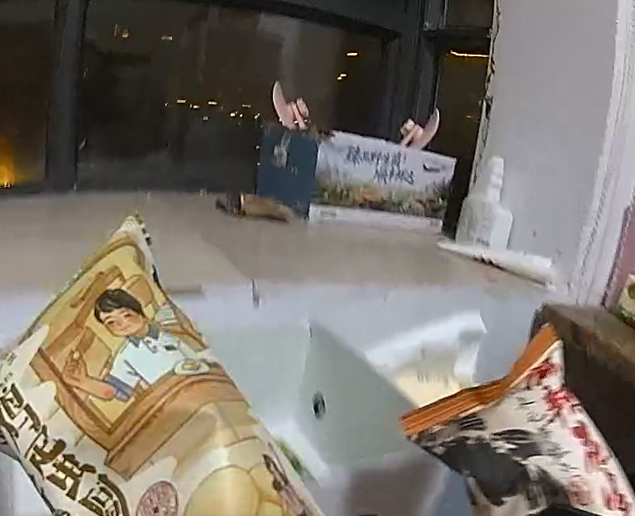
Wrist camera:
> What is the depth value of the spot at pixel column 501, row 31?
89.1cm
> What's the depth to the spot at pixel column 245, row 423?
9.5cm
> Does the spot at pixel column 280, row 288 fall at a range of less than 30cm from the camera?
No
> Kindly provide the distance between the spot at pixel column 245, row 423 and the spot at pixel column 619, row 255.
89.8cm
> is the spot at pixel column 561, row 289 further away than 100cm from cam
No
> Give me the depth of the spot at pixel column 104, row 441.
8.7cm
